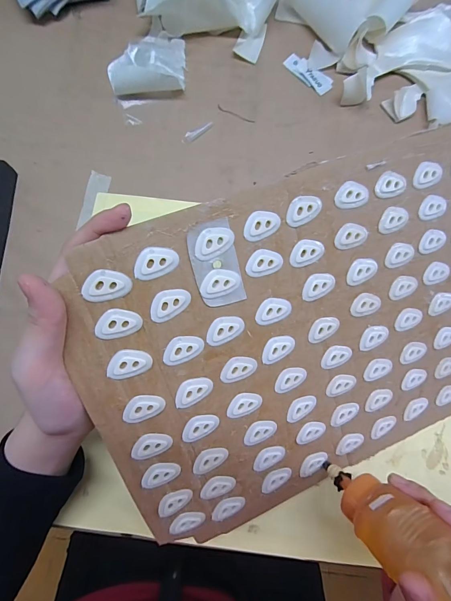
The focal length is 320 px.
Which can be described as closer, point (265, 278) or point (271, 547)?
point (265, 278)

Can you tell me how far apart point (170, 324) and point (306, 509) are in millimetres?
214

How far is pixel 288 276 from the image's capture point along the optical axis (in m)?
0.21

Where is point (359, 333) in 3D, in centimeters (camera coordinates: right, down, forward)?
(10.2, 2.5, 24.0)

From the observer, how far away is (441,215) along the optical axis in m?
0.24

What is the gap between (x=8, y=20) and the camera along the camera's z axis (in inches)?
15.08

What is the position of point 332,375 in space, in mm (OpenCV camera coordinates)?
(82, 58, 244)

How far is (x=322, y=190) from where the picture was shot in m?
0.21

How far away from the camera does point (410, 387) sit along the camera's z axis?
261 millimetres

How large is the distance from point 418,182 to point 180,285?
184 millimetres

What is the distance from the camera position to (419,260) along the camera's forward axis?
242 millimetres

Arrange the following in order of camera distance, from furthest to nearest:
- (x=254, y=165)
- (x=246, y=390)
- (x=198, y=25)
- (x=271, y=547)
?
(x=198, y=25), (x=254, y=165), (x=271, y=547), (x=246, y=390)

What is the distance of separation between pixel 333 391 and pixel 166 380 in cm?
12.9

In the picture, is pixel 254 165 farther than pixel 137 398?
Yes

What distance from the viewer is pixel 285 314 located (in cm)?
21.8

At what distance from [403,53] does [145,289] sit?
42.2 cm

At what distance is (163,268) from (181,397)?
0.09m

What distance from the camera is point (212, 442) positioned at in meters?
0.22

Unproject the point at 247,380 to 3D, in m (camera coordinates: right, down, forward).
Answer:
(0.015, 0.056, 0.220)

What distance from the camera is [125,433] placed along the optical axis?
8.00 inches

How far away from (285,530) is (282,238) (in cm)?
24.7

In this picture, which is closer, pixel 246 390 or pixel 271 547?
pixel 246 390

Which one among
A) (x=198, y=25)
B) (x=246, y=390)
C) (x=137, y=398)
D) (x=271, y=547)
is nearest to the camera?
(x=137, y=398)
